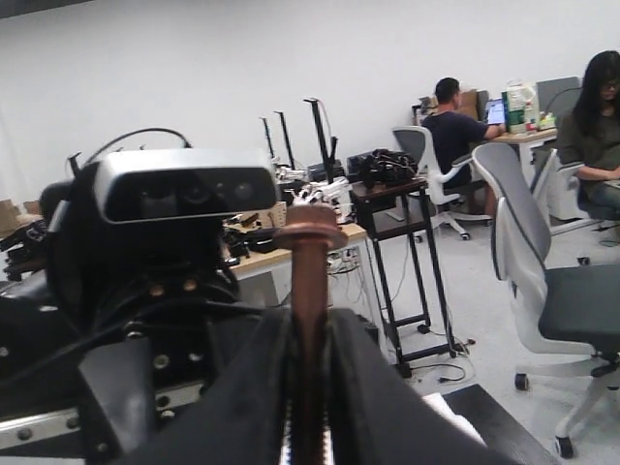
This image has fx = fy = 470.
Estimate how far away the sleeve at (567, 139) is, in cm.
266.7
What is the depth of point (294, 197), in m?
2.273
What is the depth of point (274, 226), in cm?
208.1
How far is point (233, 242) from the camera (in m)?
2.047
